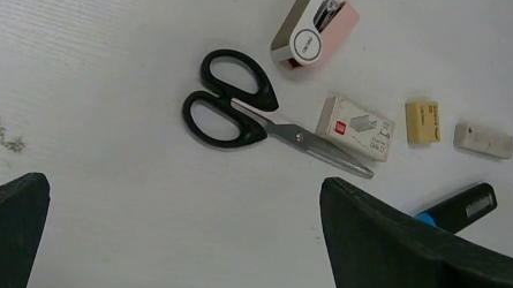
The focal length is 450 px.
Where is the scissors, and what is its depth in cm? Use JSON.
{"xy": [253, 111], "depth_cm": 30.4}
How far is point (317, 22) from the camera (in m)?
0.306
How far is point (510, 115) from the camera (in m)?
0.388
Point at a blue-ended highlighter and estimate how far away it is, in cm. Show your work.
Location: (460, 211)
Edge pixels: (451, 197), (465, 226)
Size in pixels = sqrt((465 - 451)^2 + (226 - 197)^2) = 32 px
Physical size ≈ 2.6 cm
Distance = focal length * physical size / size in pixels = 450 * 2.6 / 32 = 36.6 cm
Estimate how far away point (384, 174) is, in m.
0.343
